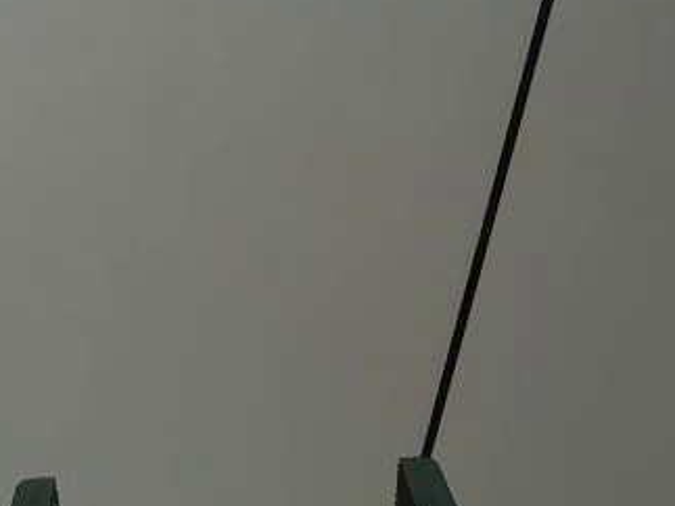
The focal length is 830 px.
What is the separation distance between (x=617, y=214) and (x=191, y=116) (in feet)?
0.526

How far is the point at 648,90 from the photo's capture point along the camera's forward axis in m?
0.303

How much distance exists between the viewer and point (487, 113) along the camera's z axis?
12.16 inches

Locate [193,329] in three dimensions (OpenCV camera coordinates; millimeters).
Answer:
(-59, 31, 331)

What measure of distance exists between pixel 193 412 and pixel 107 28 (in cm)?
15.9

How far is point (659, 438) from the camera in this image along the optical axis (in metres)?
0.327

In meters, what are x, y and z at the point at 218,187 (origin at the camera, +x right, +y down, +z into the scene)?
(-0.047, -0.026, 0.320)

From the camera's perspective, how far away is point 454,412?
0.331 meters

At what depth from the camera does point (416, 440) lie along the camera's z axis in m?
0.334

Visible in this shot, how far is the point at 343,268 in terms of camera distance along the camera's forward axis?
0.323 meters

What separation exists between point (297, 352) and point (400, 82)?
0.111m

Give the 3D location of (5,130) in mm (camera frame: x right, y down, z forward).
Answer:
(-135, -50, 320)

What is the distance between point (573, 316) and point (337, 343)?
0.088m

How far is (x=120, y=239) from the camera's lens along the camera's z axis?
1.068 feet

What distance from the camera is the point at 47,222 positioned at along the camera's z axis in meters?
0.326

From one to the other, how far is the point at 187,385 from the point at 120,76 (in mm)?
128

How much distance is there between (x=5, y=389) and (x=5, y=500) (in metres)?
0.052

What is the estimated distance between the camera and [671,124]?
0.305m
